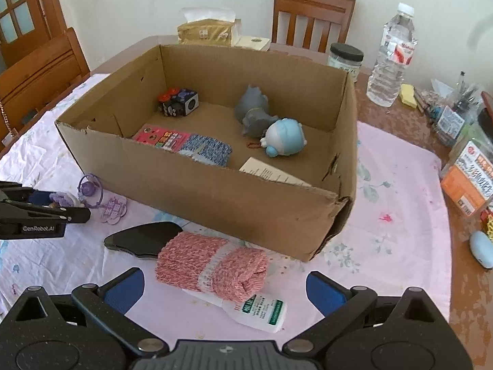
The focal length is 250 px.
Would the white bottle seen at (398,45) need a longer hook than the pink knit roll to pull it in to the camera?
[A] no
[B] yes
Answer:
[B]
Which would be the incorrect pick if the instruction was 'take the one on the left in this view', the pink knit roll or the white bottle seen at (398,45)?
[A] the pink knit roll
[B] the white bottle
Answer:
[B]
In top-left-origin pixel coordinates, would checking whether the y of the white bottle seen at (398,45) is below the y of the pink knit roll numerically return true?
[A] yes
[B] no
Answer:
[A]
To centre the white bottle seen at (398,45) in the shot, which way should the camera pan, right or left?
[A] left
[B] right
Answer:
[B]
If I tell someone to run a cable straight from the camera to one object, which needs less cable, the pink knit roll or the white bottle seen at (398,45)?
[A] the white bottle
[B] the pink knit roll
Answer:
[B]
